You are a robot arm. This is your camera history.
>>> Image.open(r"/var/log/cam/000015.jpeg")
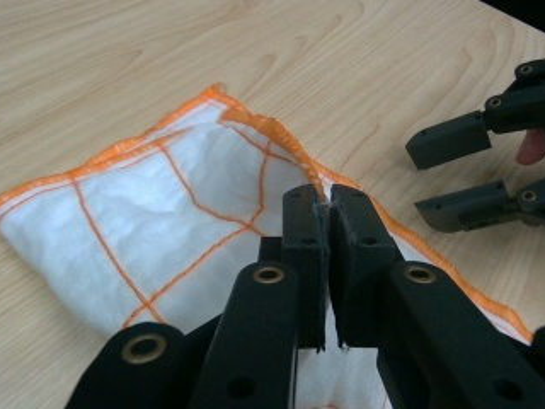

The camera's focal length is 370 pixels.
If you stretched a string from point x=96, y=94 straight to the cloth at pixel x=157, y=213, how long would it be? 4.0 inches.
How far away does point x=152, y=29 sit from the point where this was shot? 10.7 inches.
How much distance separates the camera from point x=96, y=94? 9.1 inches.
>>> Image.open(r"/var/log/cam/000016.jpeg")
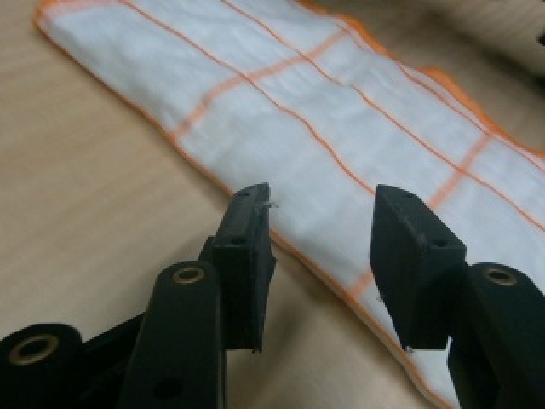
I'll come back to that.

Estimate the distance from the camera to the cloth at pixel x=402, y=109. 7.0 inches.
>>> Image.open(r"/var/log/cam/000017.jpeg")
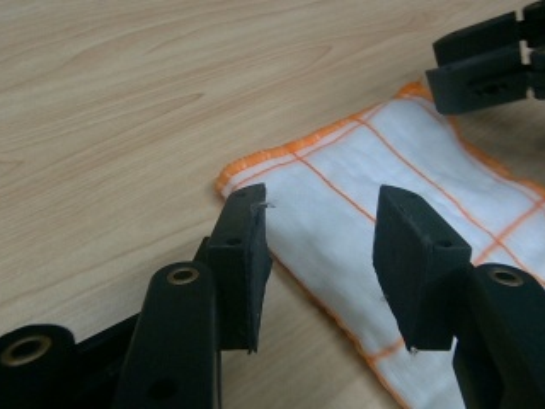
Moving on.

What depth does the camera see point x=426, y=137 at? 7.6 inches.
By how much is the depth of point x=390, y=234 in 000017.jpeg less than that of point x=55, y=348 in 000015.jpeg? 2.4 inches.
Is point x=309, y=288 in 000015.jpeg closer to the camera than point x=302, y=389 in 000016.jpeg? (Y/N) Y.
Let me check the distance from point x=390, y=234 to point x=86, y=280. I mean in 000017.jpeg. 4.5 inches.
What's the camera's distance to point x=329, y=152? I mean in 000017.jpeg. 7.0 inches.
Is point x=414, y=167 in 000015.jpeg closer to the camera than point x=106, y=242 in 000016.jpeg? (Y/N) N.
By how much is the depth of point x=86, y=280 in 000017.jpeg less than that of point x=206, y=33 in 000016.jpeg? 1.4 inches.
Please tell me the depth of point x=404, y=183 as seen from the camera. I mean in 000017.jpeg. 6.6 inches.
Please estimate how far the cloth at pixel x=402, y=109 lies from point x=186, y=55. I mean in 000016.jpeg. 4.1 inches.
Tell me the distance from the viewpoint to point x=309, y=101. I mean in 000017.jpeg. 8.4 inches.
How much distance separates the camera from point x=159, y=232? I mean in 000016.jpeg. 5.4 inches.
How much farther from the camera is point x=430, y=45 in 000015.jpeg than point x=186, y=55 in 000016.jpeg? 5.3 inches.
